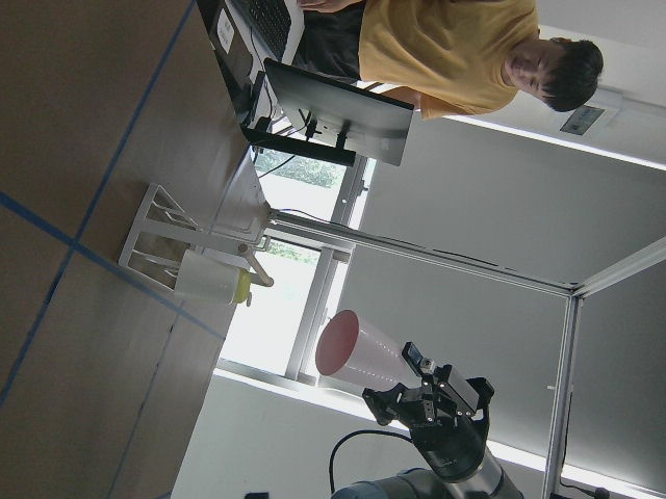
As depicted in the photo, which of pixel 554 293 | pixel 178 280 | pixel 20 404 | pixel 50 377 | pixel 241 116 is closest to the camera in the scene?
pixel 20 404

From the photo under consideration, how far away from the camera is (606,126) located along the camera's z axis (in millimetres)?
2552

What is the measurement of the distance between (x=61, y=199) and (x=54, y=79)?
130 millimetres

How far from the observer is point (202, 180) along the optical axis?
35.74 inches

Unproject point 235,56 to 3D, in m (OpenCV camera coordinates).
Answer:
(-0.202, -0.405, 1.001)

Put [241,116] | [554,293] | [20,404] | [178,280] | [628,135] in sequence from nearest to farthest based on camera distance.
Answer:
[20,404] < [178,280] < [241,116] < [554,293] < [628,135]

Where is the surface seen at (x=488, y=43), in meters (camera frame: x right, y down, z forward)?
(0.468, -0.633, 1.460)

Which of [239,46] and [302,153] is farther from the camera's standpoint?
[302,153]

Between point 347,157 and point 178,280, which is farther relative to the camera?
point 347,157

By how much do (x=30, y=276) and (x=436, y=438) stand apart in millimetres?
507

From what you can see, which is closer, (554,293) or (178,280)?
(178,280)

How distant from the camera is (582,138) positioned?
273.9cm

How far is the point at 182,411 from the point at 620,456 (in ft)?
7.35

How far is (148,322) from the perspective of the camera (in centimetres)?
83.6

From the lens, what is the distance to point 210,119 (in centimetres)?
87.3

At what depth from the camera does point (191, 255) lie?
702 millimetres

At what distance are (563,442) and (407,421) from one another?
82.7cm

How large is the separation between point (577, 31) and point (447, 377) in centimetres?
207.1

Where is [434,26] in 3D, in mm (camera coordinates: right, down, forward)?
(309, -692, 1480)

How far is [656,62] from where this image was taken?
2100mm

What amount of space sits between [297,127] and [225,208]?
366 millimetres

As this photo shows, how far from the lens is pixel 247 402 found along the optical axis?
2.40m

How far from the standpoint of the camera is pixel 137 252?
2.367ft
